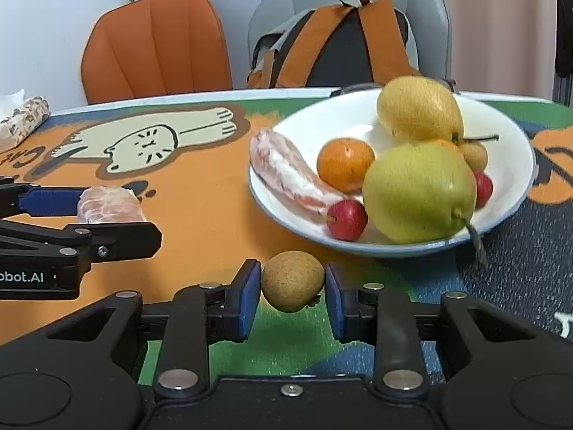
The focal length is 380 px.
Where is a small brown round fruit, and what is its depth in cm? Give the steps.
Position in the image: (292, 281)
Edge pixels: (279, 253), (306, 307)
Apparent size = sqrt((306 - 279)^2 + (307 - 253)^2) = 60 px
True size: about 2.2 cm
Distance = focal length * true size / apparent size = 380 * 2.2 / 60 = 13.9 cm
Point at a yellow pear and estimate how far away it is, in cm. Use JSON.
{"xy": [419, 108], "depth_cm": 27.4}
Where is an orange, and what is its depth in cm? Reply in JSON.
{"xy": [345, 158], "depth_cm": 26.5}
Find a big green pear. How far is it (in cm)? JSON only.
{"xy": [419, 193], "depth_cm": 17.8}
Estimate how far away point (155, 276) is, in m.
0.255
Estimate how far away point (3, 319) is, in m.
0.233
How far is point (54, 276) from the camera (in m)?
0.120
